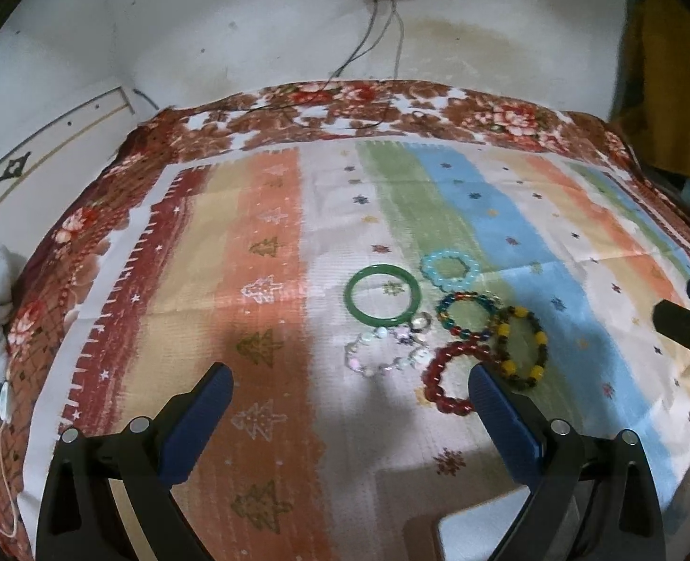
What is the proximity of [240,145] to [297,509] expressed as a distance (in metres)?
0.686

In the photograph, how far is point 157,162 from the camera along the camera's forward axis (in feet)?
1.824

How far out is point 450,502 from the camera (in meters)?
0.146

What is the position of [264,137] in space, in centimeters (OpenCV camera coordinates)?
(-19.3, -34.0, 61.4)

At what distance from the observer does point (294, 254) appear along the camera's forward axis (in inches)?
12.89

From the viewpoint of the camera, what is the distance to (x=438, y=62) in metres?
0.771

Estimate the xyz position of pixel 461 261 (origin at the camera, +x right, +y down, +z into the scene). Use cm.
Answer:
(13.5, -2.2, 32.0)

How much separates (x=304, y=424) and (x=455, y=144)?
0.659m

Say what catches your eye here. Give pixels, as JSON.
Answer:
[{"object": "smooth shiny green bangle", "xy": [384, 296]}]

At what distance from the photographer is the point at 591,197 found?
476 mm

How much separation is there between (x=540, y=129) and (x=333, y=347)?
3.298 ft

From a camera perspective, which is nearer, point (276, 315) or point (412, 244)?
point (276, 315)

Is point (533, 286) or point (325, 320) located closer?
point (325, 320)

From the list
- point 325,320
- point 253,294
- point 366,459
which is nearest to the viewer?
point 366,459

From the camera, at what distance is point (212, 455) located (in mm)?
169

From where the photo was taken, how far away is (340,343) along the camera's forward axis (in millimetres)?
246

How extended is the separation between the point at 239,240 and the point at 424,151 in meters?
0.424

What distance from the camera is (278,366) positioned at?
23.0 centimetres
